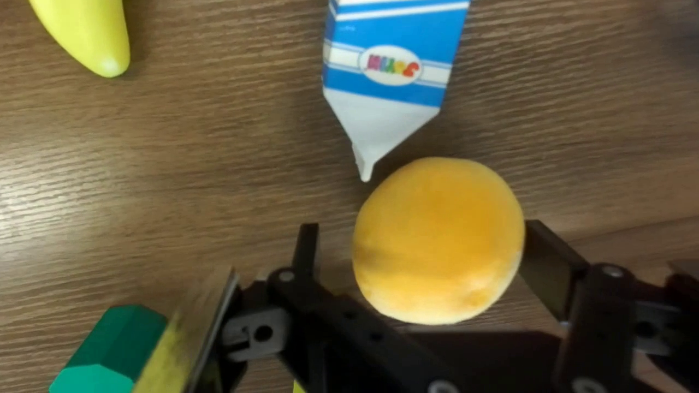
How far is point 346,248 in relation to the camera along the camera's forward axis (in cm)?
19.7

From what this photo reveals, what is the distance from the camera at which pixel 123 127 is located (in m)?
0.169

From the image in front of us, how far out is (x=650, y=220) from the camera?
19.7cm

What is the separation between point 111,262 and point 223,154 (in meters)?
0.082

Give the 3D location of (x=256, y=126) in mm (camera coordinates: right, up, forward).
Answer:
(-40, 31, 171)

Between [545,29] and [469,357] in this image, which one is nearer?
[469,357]

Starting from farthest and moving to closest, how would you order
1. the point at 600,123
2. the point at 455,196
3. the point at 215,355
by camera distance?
the point at 600,123, the point at 455,196, the point at 215,355

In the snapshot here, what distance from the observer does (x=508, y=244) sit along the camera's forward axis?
0.458 ft

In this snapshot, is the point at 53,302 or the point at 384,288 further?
the point at 53,302

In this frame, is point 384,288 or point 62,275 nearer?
point 384,288

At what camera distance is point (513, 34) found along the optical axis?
0.159 metres

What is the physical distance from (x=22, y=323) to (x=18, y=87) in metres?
0.126

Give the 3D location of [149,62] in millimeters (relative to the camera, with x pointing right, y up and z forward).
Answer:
(-80, 54, 159)

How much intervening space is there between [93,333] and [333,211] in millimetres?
126

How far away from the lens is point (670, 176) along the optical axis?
187 mm

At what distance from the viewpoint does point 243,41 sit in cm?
15.7

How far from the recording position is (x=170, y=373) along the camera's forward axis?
8.3 centimetres

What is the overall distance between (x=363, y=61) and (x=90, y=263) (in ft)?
0.547

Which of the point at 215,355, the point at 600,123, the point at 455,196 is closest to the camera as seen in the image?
the point at 215,355

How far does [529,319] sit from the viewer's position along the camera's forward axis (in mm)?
221

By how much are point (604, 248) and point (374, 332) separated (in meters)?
0.168

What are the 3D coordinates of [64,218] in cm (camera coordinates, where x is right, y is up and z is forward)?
(-13.3, -0.9, 18.5)

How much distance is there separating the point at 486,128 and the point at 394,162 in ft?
0.140
